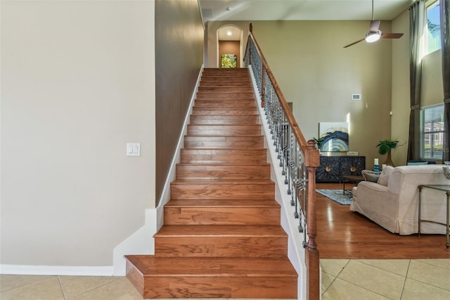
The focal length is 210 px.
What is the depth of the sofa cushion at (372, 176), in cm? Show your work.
Edge pixels: (361, 171), (380, 174)
Physical size ≈ 33.6 cm
Size in the image = sqrt((380 - 361)^2 + (174 - 171)^2) = 19 px
Distance from the camera = focal length * physical size / size in the image = 210 * 33.6 / 19 = 371.4 cm
